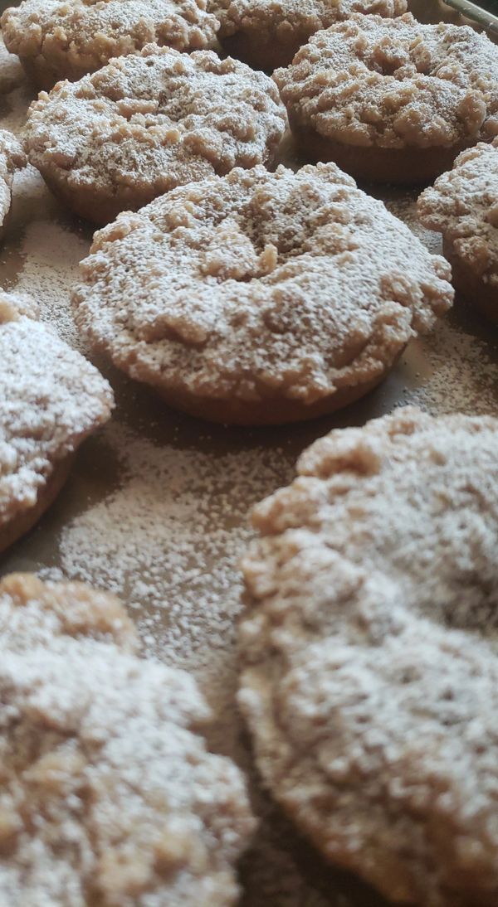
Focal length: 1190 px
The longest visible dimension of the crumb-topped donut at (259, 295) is 9 cm.
